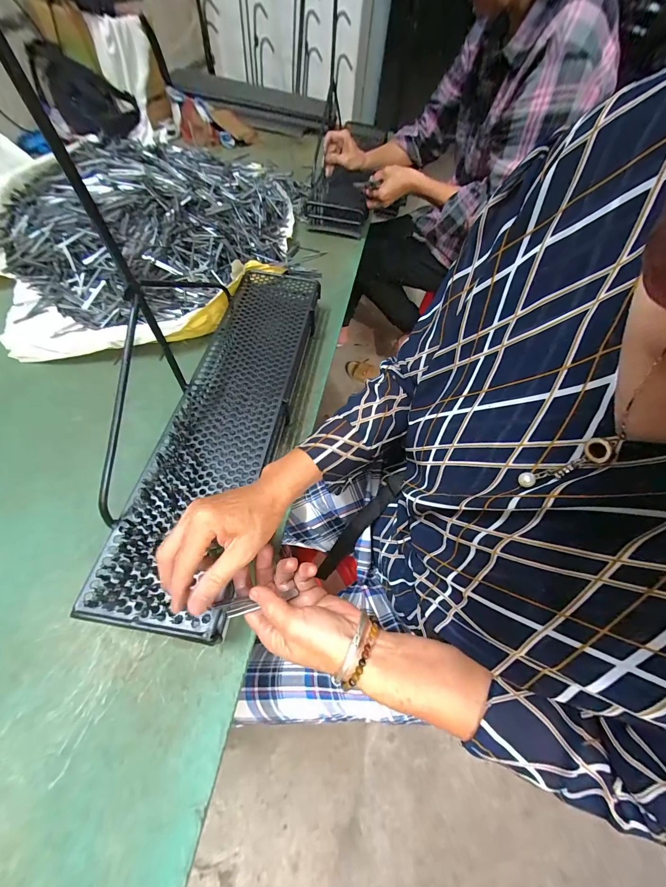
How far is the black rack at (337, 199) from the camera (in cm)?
82.2
